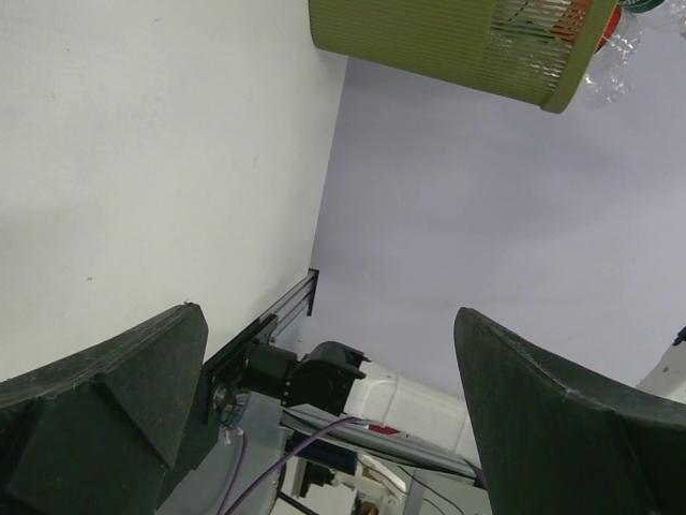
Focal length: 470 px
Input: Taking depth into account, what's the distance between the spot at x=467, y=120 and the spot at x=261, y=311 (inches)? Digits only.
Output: 18.0
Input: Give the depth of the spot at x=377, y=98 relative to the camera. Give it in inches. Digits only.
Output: 31.1
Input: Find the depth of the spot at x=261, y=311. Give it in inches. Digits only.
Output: 24.7
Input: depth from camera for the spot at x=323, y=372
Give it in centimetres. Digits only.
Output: 55.5
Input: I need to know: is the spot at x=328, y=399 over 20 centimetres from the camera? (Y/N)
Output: Y
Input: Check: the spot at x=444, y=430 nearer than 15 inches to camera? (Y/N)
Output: N
